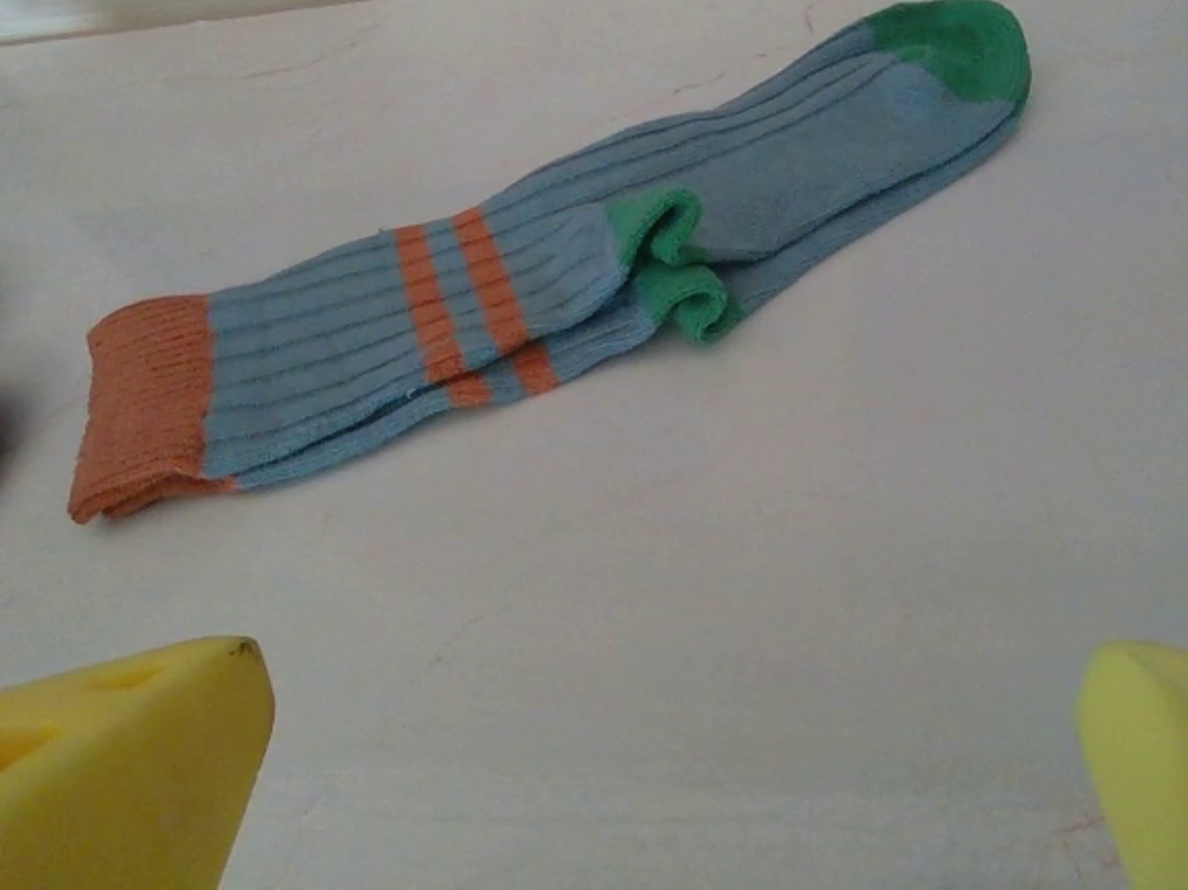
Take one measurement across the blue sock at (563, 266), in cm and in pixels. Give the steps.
Physical span: about 30.9 cm
Edges: (79, 456), (1029, 85)
Apparent span = sqrt((1029 - 79)^2 + (456 - 85)^2) = 1020 px
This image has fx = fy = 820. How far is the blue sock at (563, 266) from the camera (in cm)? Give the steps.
Distance from the camera = focal length * physical span / apparent span = 820 * 30.9 / 1020 = 24.8 cm
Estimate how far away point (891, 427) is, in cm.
20.3
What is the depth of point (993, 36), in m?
0.273
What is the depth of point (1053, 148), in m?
0.261
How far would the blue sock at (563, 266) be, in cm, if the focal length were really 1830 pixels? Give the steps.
Distance from the camera = focal length * physical span / apparent span = 1830 * 30.9 / 1020 = 55.4 cm
